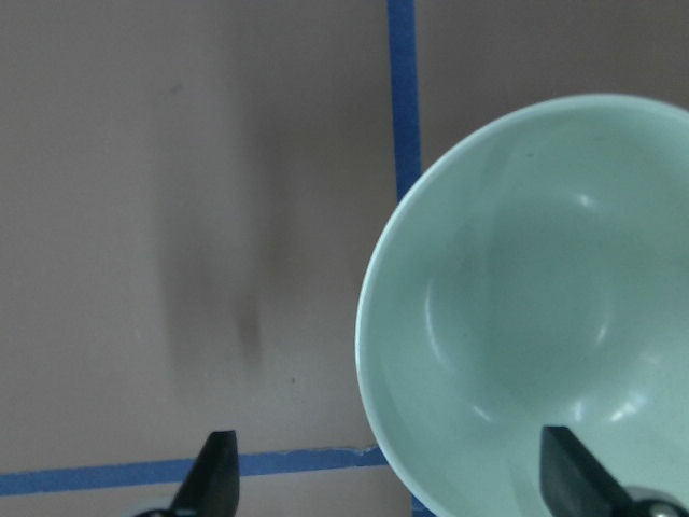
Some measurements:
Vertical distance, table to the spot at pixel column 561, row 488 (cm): 8
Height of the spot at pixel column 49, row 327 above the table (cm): 0
